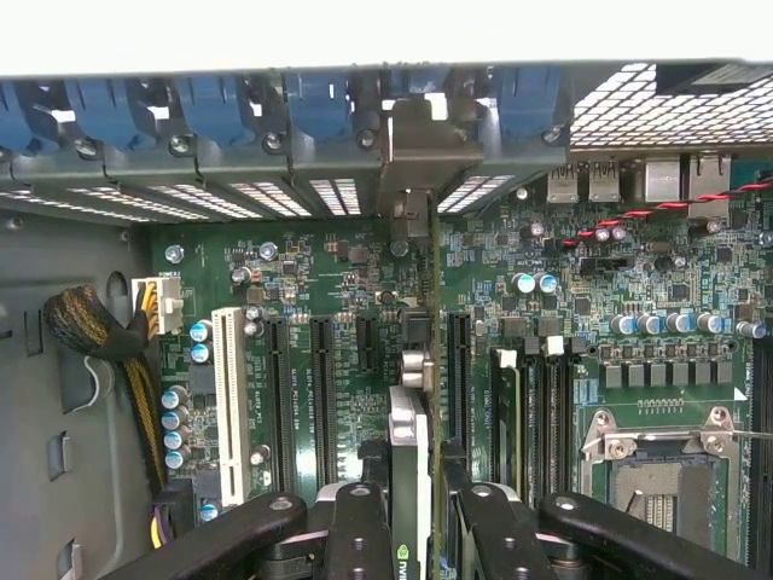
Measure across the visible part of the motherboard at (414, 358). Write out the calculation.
Actual size ~ 27.8 cm
Opposite edges: (161, 344), (758, 378)
Size in the image = sqrt((758 - 161)**2 + (378 - 344)**2) = 598 px
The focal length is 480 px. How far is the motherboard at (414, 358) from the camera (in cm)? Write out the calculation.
Distance = focal length * actual size / size in the image = 480 * 27.8 / 598 = 22.3 cm
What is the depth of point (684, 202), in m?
0.162
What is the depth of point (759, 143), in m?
0.177
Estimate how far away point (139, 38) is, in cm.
6.1
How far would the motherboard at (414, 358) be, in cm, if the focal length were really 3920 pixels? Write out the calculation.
Distance = focal length * actual size / size in the image = 3920 * 27.8 / 598 = 182.2 cm
